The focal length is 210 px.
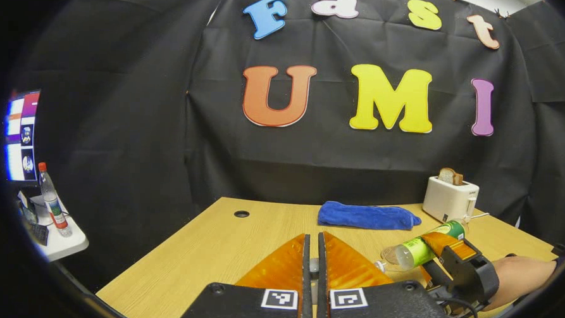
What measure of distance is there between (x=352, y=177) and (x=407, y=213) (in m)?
0.25

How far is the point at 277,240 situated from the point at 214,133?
54.6cm

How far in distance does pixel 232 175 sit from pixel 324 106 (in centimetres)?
47.8

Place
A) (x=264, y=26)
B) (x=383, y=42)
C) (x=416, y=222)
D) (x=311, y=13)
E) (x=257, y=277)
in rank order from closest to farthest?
(x=257, y=277), (x=416, y=222), (x=383, y=42), (x=311, y=13), (x=264, y=26)

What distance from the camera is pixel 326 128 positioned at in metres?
0.71

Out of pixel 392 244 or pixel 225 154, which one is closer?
pixel 392 244

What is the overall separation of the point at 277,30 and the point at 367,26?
40.4 cm

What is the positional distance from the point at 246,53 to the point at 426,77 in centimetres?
77.8

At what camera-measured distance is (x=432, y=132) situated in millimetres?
596

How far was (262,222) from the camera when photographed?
1.954 feet

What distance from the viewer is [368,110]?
660 mm

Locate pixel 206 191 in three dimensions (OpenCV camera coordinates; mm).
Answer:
(-347, 166, 861)

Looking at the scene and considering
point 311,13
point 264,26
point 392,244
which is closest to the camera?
point 392,244

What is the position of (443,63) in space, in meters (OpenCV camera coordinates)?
(0.650, -0.456, 0.549)

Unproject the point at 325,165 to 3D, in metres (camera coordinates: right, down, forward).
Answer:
(0.151, 0.027, 0.700)

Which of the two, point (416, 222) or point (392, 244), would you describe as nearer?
point (392, 244)

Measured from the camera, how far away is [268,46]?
0.77 meters

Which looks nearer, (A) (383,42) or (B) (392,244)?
(B) (392,244)

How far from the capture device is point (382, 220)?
537mm

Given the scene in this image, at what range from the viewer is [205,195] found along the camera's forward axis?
86.4cm

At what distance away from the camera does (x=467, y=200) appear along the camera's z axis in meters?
0.40

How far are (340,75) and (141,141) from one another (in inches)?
32.44

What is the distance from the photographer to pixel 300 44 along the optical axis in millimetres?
733
